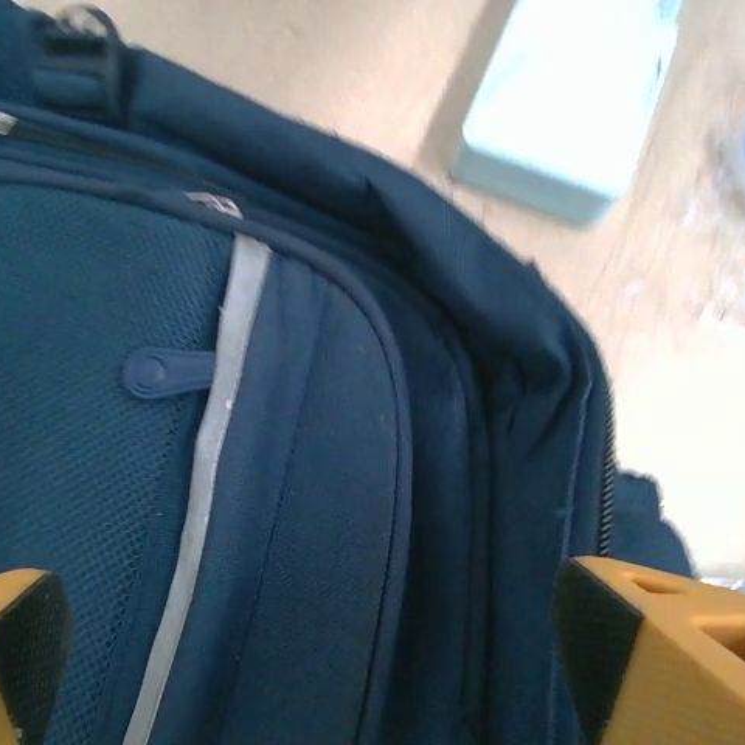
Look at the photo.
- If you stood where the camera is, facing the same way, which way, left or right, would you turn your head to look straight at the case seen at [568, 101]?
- right
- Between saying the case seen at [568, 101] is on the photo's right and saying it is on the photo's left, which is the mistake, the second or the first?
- the second
